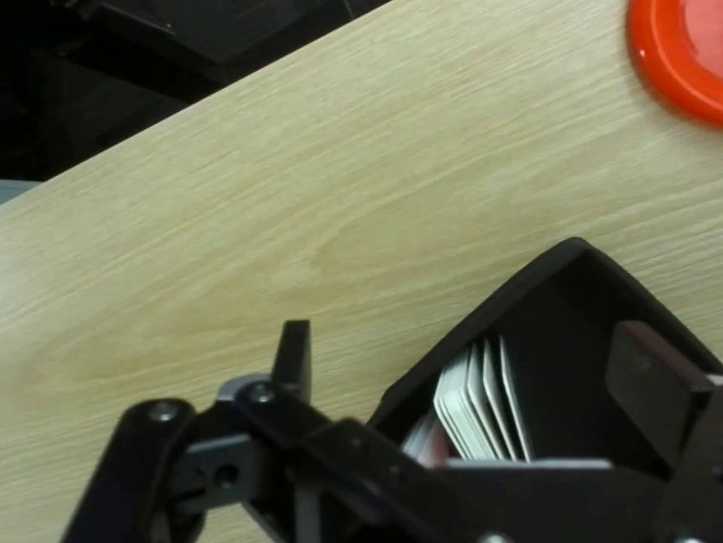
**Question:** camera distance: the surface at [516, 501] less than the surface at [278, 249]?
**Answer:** Yes.

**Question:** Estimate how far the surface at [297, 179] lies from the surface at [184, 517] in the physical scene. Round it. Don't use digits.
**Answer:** Twenty-nine centimetres.

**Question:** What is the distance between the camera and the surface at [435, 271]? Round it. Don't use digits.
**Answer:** Thirty-six centimetres.

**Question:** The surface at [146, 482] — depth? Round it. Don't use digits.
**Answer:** Nine centimetres.

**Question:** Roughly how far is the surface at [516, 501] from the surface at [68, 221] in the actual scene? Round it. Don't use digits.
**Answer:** Forty-two centimetres.

